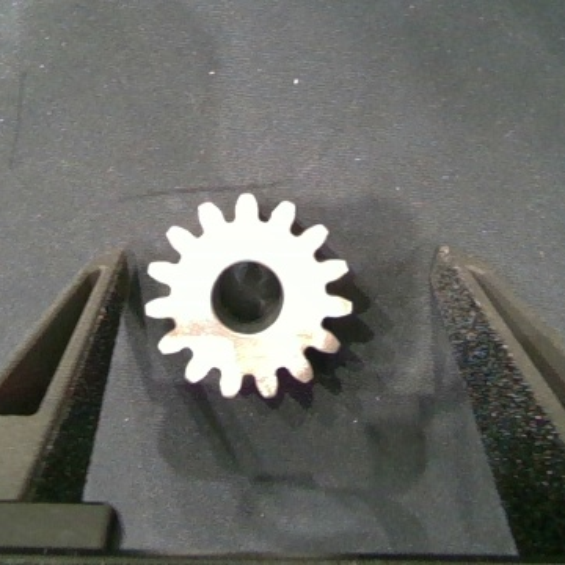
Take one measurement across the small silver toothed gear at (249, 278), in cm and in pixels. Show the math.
Real size ≈ 3.5 cm
Edge pixels: (249, 195), (249, 374)
Size in the image = 374 − 195 = 179 px
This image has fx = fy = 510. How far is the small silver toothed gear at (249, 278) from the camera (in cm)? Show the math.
Depth = focal length × real size ÷ size in the image = 510 × 3.5 ÷ 179 = 10.0 cm
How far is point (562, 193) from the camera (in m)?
0.124
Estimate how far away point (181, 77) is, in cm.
12.6
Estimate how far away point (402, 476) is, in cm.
13.1
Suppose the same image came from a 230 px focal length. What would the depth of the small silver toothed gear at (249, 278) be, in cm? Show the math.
Depth = focal length × real size ÷ size in the image = 230 × 3.5 ÷ 179 = 4.5 cm
